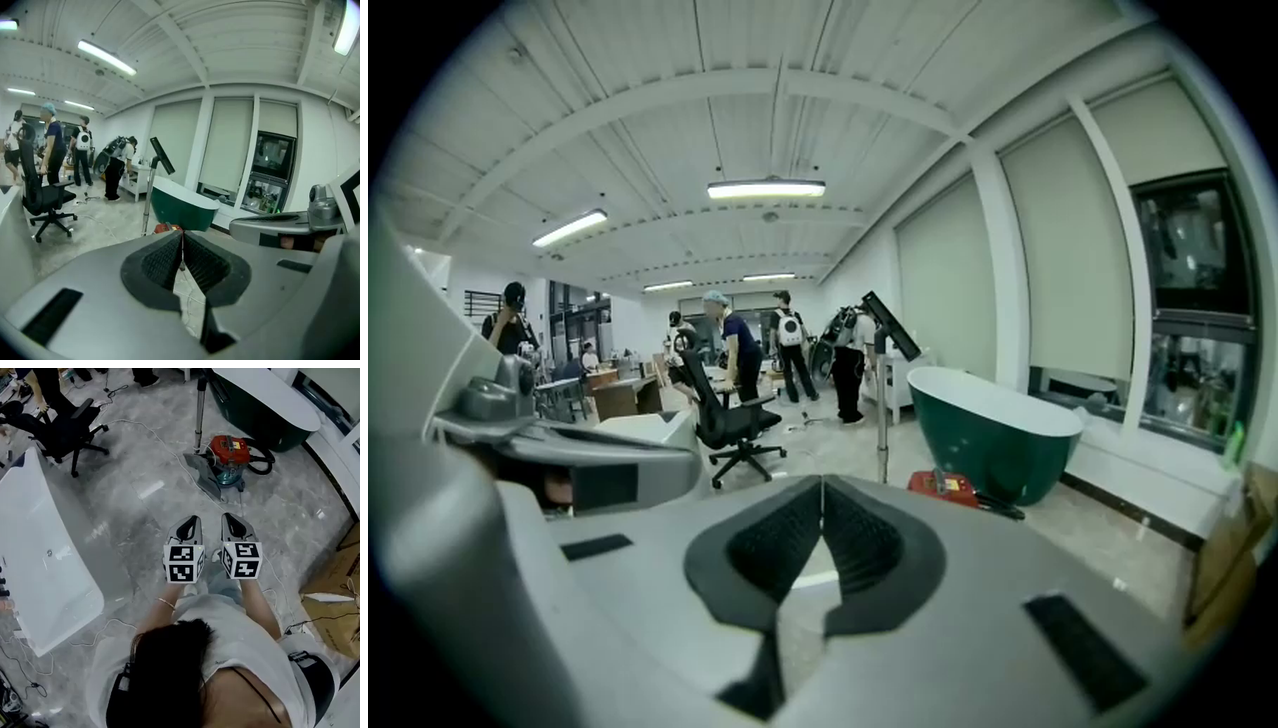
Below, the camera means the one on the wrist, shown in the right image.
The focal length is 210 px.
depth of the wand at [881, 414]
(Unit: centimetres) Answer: 68.8 centimetres
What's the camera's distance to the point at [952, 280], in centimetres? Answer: 201.2 centimetres
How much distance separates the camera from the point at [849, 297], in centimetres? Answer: 431.9 centimetres
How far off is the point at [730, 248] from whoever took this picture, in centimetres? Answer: 362.9 centimetres
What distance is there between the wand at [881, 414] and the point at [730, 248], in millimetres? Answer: 4324 millimetres
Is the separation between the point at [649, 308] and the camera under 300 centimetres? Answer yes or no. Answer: no
